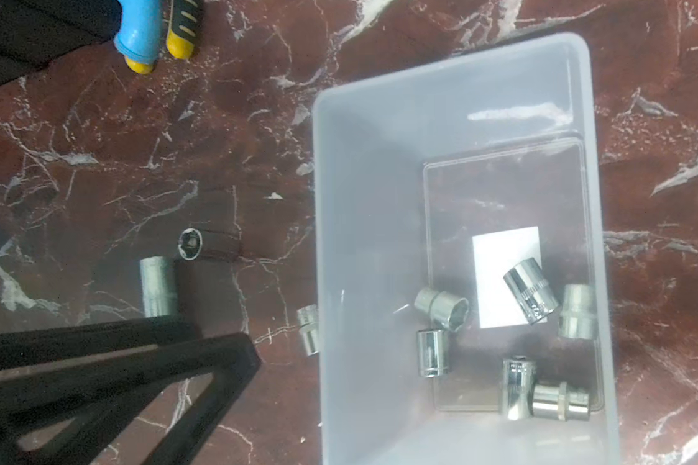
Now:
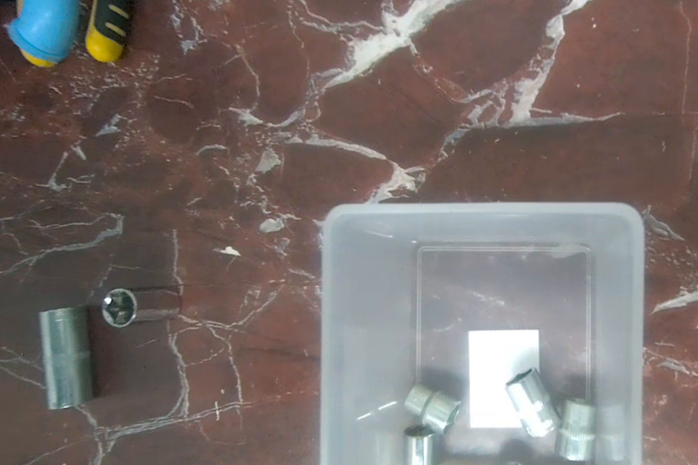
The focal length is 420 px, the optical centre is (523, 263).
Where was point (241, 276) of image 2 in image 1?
[284, 216]
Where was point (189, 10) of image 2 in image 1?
[239, 6]
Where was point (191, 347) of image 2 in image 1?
[249, 282]
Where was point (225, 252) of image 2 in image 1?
[271, 198]
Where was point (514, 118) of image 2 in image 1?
[501, 33]
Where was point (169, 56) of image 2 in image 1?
[226, 46]
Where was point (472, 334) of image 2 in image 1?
[475, 239]
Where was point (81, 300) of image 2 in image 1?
[172, 253]
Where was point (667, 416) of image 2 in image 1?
[678, 300]
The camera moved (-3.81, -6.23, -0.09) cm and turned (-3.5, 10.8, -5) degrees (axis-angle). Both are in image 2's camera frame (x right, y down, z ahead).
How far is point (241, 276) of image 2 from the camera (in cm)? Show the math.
Match in image 1: (284, 216)
Lens distortion: small
Without the rotation = (284, 216) rotated by (3.5, -10.8, 5) degrees = (169, 153)
Shift in y = 153 - 276 = -123 px
Pixels from centre = 153 - 263 = -110 px
Depth = (focal length * move down - pixels from centre * move ahead) / shift = (420 * (-6.23) - (-110) * (-0.09)) / (-123) = (-2616.6 - 9.9) / (-123) = -2626.5 / (-123) = 21.4 cm
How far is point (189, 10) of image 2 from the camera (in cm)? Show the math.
Match in image 1: (239, 6)
Lens distortion: small, but non-square pixels can throw off triangulation
Depth: about 22.7 cm
